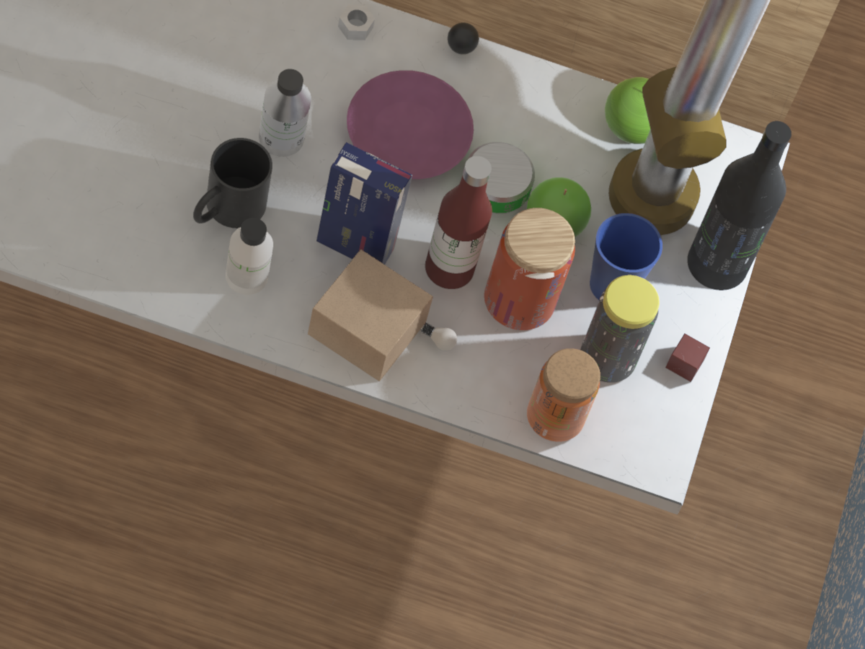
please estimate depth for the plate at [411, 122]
Around 3.31 meters.

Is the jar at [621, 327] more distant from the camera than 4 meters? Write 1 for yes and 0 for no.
0

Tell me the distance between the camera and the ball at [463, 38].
Around 3.34 meters.

